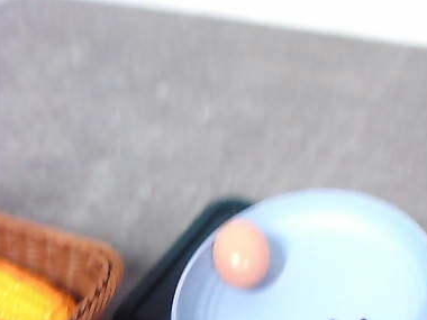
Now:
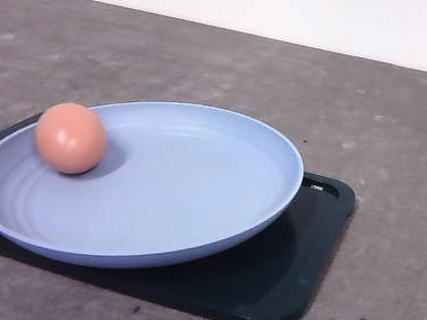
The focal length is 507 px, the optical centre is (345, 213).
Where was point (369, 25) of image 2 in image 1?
out of view
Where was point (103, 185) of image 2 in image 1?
[270, 296]
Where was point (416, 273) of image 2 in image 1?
out of view
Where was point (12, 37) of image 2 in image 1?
[167, 88]
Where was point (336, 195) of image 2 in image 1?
out of view
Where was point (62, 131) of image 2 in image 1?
[234, 259]
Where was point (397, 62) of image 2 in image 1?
out of view
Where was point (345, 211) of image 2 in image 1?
out of view
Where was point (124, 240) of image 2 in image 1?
out of view
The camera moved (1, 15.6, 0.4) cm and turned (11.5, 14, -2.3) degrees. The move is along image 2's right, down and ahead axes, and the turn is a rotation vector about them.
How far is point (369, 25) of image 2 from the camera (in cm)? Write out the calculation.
Match in image 1: out of view, so can't triangulate
Depth: about 70.1 cm
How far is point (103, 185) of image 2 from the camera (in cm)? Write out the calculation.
Match in image 1: (270, 296)
Lens distortion: small
Corrected for the turn = (270, 296) rotated by (-11.5, -14, 2.3) degrees = (121, 410)
Disparity in y = 410 - 185 = 225 px
Pixels from centre = 410 - 213 = 197 px
Depth = (focal length * move down - pixels from centre * move ahead) / disparity = (507 * 15.6 - 197 * 0.4) / 225 = (7909.2 - 78.8) / 225 = 7830.4 / 225 = 34.8 cm
